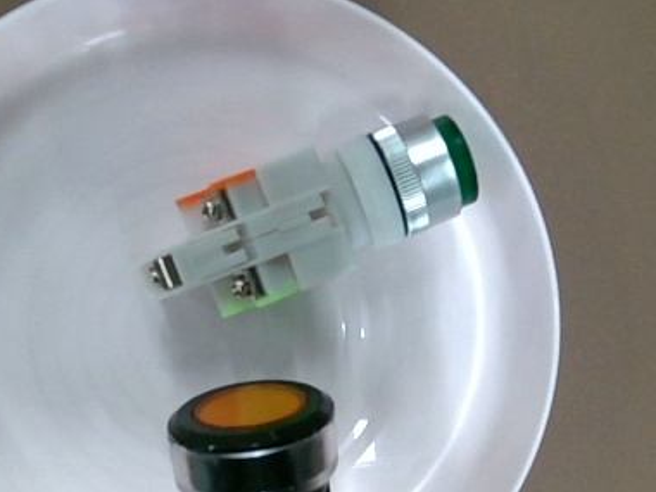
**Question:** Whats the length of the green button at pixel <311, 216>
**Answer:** 8.0 centimetres

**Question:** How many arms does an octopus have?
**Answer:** An octopus has eight arms.

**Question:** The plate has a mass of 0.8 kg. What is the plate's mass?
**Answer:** 0.8 kg

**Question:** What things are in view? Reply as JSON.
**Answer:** ["push button with a green cap", "push button with an orange top", "white plate", "brown surface"]

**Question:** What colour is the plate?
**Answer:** The plate is white.

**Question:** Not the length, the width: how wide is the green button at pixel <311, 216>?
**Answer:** 2.8 centimetres

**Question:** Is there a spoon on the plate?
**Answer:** No, there is no spoon on the plate.

